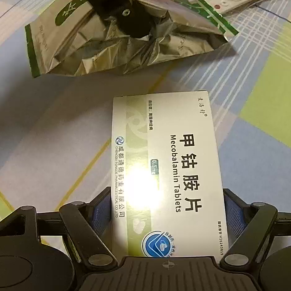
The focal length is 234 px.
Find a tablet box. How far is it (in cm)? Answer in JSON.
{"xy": [168, 171], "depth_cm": 13.5}
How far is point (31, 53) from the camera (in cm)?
14.4
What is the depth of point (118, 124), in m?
0.156
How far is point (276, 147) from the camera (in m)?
0.176
